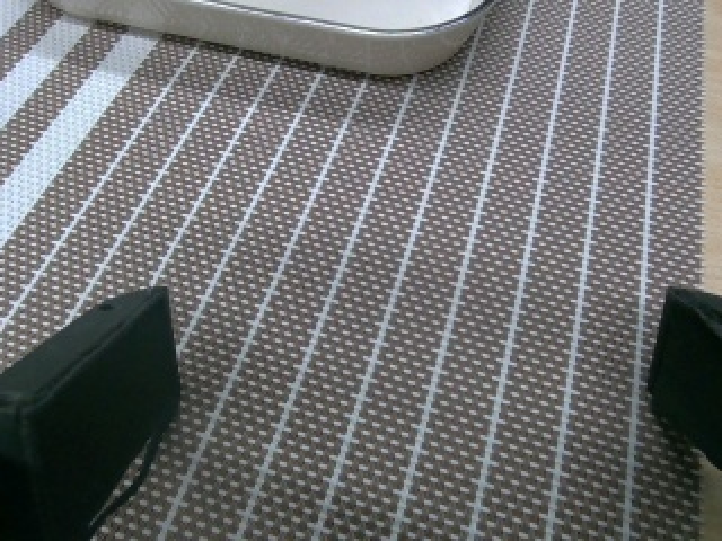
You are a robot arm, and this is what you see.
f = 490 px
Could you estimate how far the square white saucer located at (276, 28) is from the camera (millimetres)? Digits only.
124
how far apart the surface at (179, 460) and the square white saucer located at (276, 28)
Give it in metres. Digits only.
0.103
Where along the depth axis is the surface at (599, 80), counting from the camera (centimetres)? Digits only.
13.4
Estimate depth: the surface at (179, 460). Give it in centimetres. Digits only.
9.0
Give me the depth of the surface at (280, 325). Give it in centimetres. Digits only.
10.2
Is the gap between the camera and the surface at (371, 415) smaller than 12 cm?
Yes
